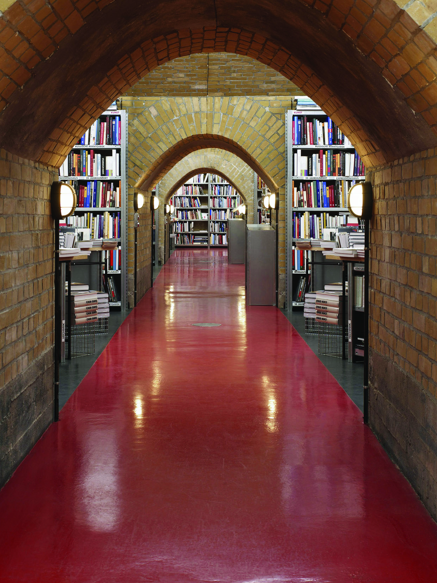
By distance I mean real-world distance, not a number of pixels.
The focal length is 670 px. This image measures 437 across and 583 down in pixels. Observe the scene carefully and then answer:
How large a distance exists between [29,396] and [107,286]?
5.94m

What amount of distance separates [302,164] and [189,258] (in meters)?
13.0

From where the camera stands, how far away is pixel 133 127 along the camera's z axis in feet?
32.2

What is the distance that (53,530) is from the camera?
3005mm

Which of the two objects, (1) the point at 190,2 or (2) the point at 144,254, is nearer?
(1) the point at 190,2

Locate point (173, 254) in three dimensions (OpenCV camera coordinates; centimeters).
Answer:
(-163, -135, 2436)

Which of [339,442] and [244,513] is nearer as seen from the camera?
[244,513]

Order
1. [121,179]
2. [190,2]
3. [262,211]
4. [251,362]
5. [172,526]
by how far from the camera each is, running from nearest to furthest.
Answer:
[172,526], [190,2], [251,362], [121,179], [262,211]

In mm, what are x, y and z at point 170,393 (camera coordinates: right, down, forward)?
(-376, 790, 5292)

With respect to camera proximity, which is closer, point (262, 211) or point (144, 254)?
point (144, 254)

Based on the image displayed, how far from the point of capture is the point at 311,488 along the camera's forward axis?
11.4 ft

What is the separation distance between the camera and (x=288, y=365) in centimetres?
633

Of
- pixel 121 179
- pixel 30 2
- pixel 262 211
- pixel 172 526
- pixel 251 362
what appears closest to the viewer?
pixel 30 2

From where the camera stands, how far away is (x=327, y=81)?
4029 millimetres

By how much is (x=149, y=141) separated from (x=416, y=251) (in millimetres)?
7042

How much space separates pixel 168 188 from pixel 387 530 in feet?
57.0

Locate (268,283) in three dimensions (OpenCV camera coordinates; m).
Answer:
(0.79, -0.13, 10.58)

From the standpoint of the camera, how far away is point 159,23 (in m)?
3.88

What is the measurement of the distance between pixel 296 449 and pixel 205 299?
7.50 m

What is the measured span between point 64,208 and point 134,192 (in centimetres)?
524

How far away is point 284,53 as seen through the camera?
4281mm

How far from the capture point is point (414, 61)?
102 inches

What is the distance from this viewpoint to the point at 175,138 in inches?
394
